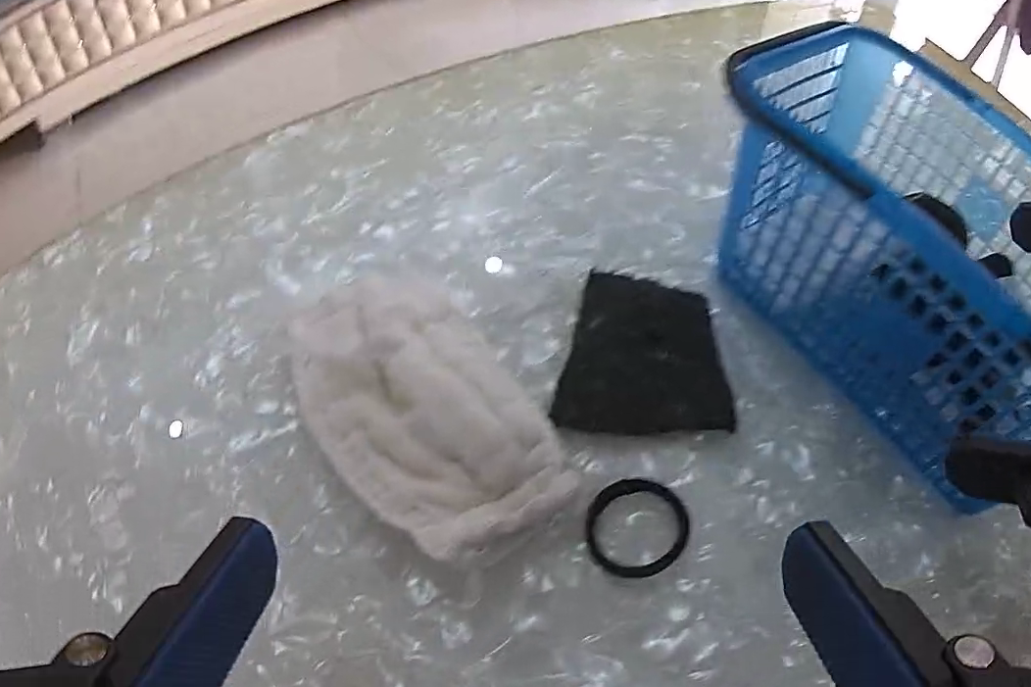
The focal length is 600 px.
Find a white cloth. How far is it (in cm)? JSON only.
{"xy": [410, 401], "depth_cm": 26.1}
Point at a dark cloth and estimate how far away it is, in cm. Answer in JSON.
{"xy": [644, 370], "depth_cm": 28.9}
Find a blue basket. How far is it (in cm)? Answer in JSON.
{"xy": [840, 260], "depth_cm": 23.9}
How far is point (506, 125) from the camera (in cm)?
40.9
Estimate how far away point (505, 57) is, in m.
0.464
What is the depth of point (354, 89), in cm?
116.2
